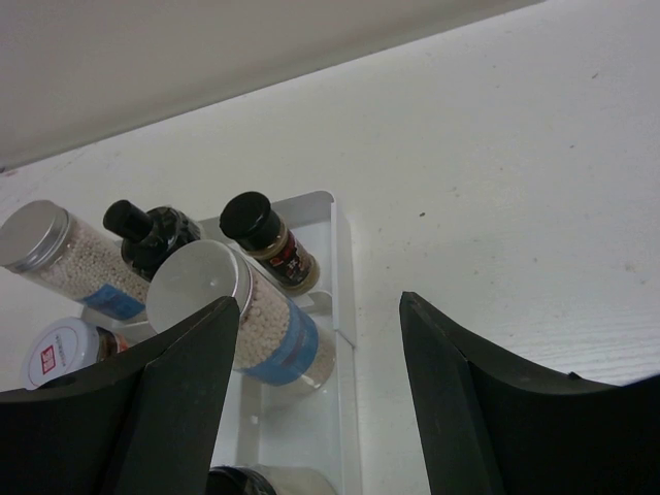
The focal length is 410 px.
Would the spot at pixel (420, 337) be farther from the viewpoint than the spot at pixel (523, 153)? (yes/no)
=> No.
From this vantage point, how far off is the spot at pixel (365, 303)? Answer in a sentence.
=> The camera depth at the spot at pixel (365, 303) is 34.4 centimeters.
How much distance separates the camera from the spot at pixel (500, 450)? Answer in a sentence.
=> In this image, the depth of the spot at pixel (500, 450) is roughly 6.2 centimeters.
